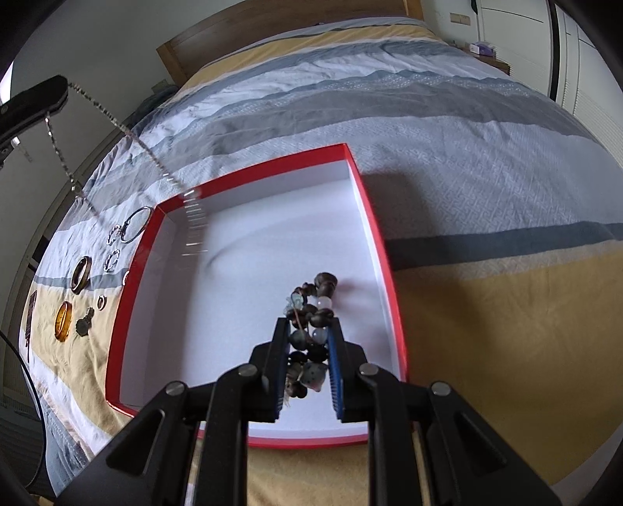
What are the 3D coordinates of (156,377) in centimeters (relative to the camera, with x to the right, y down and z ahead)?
(-12.6, 9.6, 15.2)

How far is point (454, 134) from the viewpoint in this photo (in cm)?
20.3

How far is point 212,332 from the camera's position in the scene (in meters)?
0.16

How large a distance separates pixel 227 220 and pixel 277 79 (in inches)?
21.24

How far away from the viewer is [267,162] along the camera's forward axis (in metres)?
0.19

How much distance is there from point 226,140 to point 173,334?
0.976ft

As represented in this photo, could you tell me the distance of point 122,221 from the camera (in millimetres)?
313

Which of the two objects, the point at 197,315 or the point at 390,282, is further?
the point at 197,315

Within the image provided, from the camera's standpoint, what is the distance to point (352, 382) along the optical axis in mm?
71

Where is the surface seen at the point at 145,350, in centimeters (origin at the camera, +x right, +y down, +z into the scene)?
(-14.3, 7.7, 16.4)

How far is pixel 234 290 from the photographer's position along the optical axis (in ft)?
0.59

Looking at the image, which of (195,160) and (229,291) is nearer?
(229,291)

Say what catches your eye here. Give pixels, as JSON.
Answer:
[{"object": "silver chain", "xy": [116, 120]}, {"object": "small dark pendant", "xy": [85, 324]}]

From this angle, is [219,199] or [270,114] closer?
[219,199]

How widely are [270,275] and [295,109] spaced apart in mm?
304

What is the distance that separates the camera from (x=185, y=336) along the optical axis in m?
0.17

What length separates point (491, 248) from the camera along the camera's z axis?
5.29 inches
